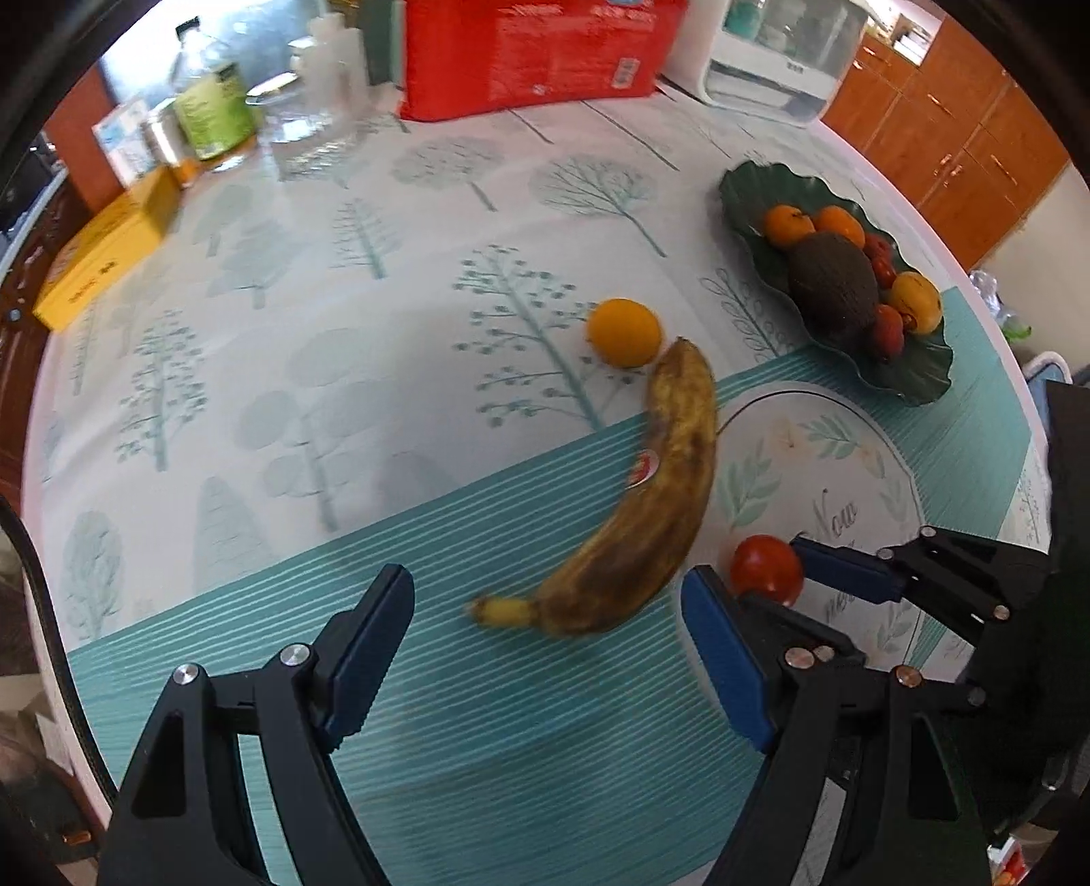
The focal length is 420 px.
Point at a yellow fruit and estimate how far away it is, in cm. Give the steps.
Location: (622, 330)
Opposite edges: (587, 321), (660, 345)
Apparent size = sqrt((660 - 587)^2 + (345 - 321)^2) = 77 px
Physical size: about 3.6 cm
Depth = focal length * physical size / apparent size = 420 * 3.6 / 77 = 19.6 cm
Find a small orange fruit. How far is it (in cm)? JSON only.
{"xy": [789, 225], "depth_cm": 21.8}
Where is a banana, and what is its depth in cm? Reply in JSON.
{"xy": [614, 573], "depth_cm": 14.1}
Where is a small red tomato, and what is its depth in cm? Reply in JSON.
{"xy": [766, 567], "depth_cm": 15.0}
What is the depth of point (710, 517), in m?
0.182
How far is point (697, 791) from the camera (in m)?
0.140
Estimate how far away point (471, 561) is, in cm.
16.7
